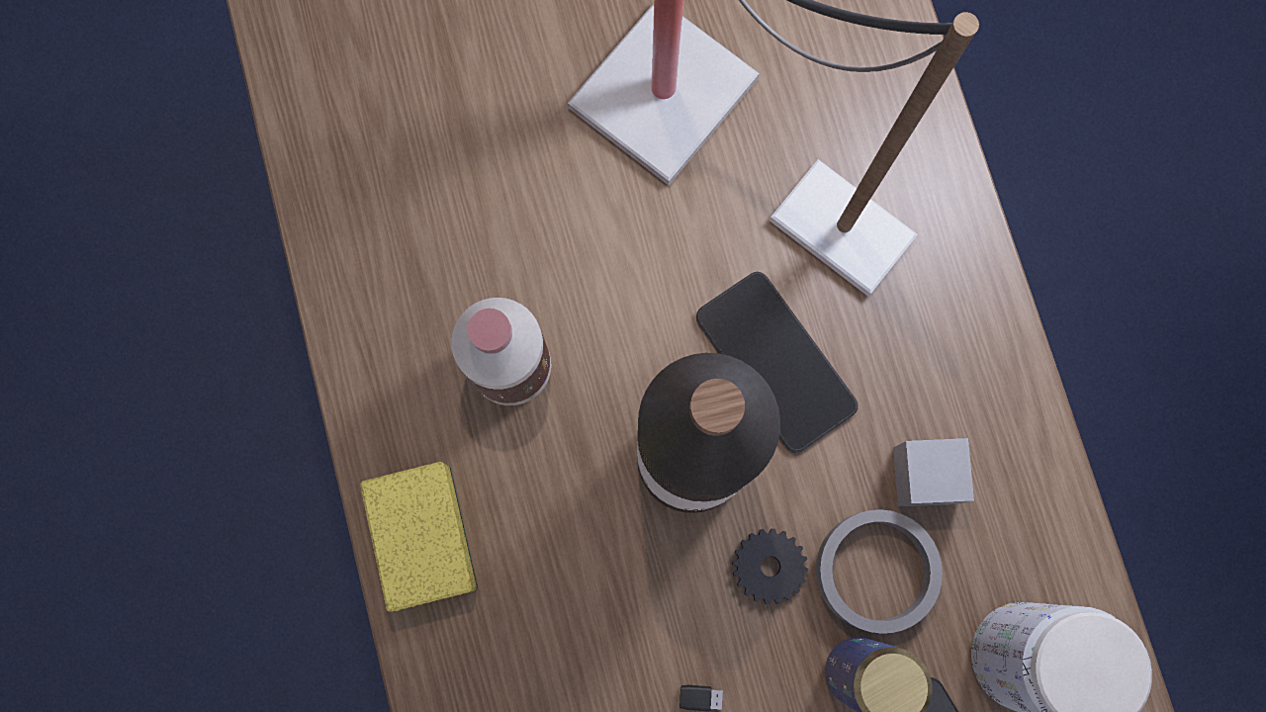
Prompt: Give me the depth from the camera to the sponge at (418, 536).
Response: approx. 92.4 centimeters

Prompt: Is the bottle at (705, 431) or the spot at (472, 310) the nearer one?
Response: the bottle at (705, 431)

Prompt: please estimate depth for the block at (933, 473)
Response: approx. 92.2 centimeters

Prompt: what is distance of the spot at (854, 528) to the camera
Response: approx. 93.8 centimeters

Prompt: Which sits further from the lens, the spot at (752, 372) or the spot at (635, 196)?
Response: the spot at (635, 196)

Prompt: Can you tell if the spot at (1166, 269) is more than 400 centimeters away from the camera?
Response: no

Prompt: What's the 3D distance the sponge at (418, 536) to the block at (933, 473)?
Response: approx. 39.6 centimeters

